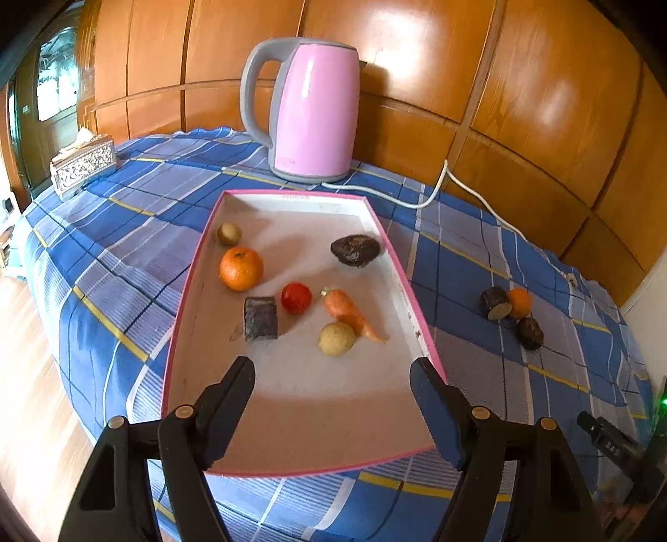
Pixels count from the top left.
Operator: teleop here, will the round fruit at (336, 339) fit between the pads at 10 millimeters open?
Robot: no
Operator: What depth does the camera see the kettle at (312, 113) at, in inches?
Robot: The camera is 12.2 inches from the kettle at (312, 113).
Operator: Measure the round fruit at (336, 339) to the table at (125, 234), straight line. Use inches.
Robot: Close to 12.1 inches.
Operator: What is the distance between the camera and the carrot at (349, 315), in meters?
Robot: Depth: 0.206 meters.
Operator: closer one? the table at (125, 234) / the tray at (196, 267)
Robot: Should be the tray.
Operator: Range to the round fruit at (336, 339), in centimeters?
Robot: Its depth is about 18.3 centimeters.
